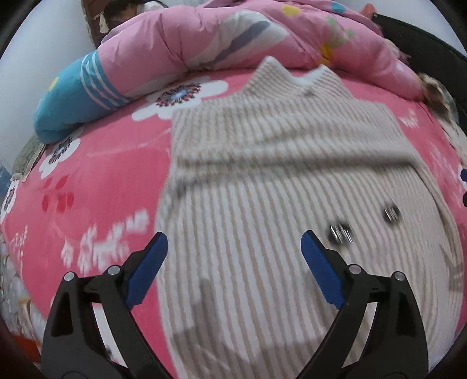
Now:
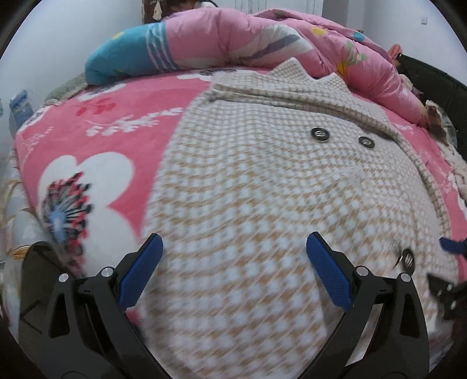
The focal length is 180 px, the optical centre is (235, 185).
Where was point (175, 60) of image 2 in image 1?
[124, 93]
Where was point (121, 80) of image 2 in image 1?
[75, 130]
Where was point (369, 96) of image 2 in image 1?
[360, 77]
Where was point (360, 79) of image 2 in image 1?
[350, 61]
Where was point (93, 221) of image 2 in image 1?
out of view
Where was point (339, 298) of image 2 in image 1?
on the gripper
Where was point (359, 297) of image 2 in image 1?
on the gripper
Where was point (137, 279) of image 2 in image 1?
on the gripper
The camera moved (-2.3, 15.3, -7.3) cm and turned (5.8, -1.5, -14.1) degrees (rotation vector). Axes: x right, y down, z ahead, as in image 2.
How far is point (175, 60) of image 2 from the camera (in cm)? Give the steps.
Same point in image 1: (124, 93)
Lens distortion: too large to triangulate
Depth by eye ≈ 48.7 cm
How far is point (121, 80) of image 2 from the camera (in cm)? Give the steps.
Same point in image 1: (75, 130)
Lens distortion: too large to triangulate
Depth by eye ≈ 52.2 cm
